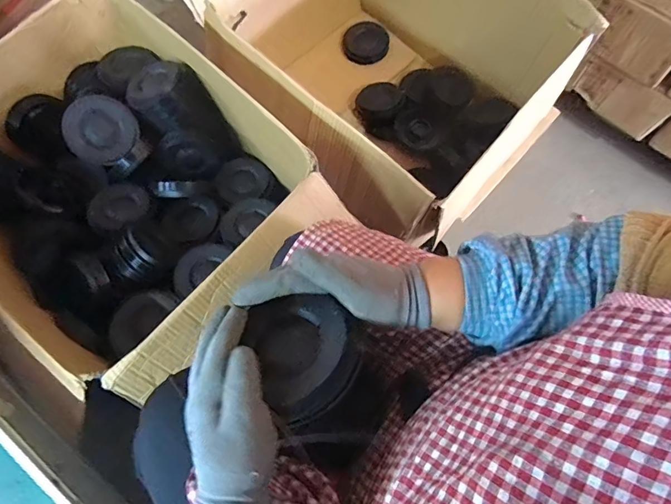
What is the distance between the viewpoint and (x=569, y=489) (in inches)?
8.12

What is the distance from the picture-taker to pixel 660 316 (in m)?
0.241

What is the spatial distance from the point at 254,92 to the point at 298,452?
68.1 cm

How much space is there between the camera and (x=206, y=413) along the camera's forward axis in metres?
0.309

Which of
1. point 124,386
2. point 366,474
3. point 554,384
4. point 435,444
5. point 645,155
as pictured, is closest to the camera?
point 554,384

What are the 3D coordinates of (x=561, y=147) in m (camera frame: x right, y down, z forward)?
(0.765, -0.354, 1.429)

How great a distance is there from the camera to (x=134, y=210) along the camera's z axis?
814mm

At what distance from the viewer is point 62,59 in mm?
849

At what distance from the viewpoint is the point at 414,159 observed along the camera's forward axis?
0.992m

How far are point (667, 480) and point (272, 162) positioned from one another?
788mm

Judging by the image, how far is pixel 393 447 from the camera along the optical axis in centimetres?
35.7

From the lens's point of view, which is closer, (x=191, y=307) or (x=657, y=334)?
(x=657, y=334)

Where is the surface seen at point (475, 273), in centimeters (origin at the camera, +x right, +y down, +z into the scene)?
(11.9, 1.8, 36.1)

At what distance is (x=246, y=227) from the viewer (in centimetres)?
80.7

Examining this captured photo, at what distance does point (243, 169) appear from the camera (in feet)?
2.920

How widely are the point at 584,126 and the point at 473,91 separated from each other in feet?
2.026

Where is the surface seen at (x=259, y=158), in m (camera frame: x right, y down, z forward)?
(-0.160, -0.200, 0.897)

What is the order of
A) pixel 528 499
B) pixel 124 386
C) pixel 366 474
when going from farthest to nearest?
pixel 124 386 → pixel 366 474 → pixel 528 499

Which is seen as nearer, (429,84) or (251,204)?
(251,204)

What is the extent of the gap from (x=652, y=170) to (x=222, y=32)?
144.9cm

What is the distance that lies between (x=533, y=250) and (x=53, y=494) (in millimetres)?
569

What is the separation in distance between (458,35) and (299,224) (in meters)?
0.685

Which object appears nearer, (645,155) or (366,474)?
(366,474)
